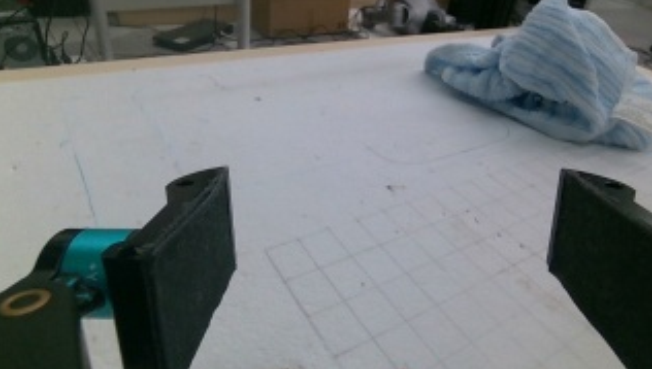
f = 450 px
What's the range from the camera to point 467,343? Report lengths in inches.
Approximately 8.0 inches.
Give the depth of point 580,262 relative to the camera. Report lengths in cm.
Depth: 8.8 centimeters.
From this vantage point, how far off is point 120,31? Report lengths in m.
Close to 2.338 meters.
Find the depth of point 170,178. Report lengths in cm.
Looks like 28.5 centimeters.
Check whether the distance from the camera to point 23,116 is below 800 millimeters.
yes
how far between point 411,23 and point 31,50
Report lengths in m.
Roughly 1.905 meters in a straight line.
